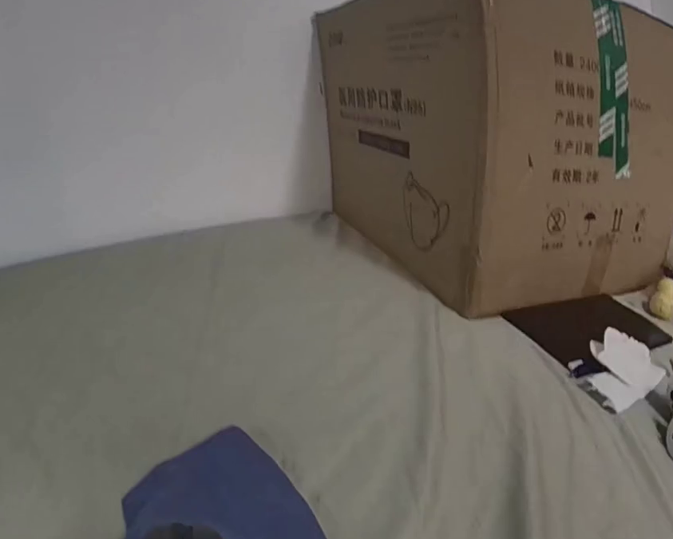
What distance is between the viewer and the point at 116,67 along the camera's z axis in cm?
88.6

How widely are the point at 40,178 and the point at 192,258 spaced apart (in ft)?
1.436

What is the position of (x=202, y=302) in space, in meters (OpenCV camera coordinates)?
(-0.209, 0.050, 0.693)

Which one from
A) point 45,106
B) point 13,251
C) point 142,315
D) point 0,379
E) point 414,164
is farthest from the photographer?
point 13,251

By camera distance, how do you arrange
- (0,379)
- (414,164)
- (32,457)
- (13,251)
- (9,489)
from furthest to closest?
(13,251) → (414,164) → (0,379) → (32,457) → (9,489)

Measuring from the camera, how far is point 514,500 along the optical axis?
363mm

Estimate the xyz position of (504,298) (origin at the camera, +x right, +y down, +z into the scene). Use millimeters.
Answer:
(260, 35, 683)

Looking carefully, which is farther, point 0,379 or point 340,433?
point 0,379

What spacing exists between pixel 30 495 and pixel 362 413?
0.344m

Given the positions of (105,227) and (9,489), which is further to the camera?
(105,227)

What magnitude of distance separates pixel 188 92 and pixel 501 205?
72.5 centimetres

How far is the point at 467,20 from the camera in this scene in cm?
54.4

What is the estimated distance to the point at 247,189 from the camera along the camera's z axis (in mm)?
1102

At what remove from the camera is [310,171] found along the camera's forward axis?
1150 mm

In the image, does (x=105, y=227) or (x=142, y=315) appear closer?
(x=142, y=315)

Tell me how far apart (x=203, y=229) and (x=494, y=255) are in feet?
2.235

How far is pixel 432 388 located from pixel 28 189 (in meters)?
0.958

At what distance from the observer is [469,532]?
1.085 feet

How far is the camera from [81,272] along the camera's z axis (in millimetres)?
817

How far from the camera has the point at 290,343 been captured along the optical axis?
0.589 meters

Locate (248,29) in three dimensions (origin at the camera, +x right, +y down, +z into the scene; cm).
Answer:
(-16.3, -56.2, 97.3)

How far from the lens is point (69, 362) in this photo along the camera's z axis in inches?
20.54

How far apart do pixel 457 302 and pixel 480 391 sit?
0.666 ft
